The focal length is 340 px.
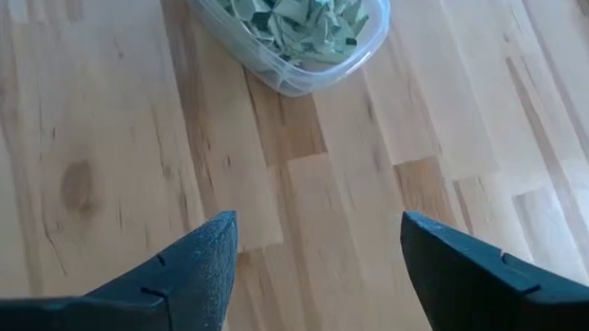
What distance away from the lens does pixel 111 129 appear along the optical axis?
20.3 centimetres

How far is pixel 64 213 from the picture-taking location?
187 mm

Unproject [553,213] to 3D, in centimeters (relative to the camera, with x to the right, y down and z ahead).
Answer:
(20.2, 3.8, 26.7)

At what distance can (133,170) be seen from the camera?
0.20 m

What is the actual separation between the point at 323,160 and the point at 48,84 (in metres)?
0.18

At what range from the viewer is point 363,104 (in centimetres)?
24.9

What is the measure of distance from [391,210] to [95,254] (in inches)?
7.25

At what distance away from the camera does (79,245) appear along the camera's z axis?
185mm

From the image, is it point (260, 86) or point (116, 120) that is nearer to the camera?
point (116, 120)

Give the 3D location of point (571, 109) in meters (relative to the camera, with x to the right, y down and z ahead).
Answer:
(0.240, -0.049, 0.297)

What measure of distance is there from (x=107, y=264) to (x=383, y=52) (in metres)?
0.24

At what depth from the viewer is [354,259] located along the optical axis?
221mm

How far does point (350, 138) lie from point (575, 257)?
7.85 inches

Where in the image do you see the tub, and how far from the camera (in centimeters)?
(297, 27), 19.8 centimeters

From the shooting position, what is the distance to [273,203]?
21.7cm

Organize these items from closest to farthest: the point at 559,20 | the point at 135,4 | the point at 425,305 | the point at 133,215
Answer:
1. the point at 425,305
2. the point at 133,215
3. the point at 135,4
4. the point at 559,20

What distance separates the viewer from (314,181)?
0.23 meters

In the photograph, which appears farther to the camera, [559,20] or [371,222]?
[559,20]
